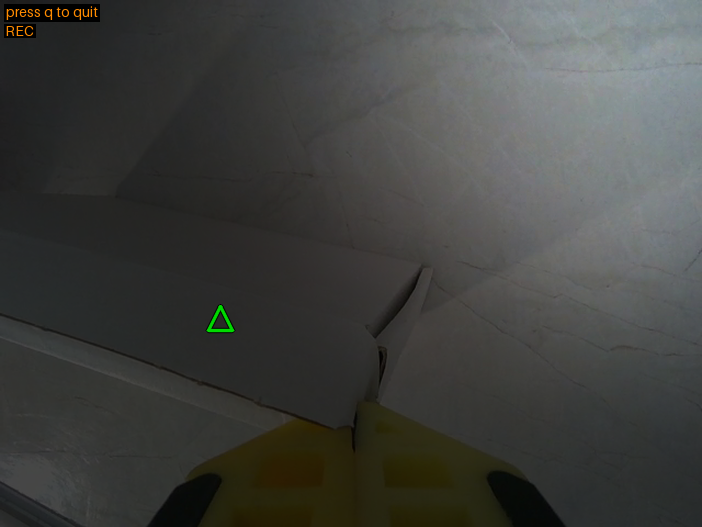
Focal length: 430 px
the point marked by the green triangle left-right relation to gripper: left
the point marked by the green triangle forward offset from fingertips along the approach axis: 1.9 cm
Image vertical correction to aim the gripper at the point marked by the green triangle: up
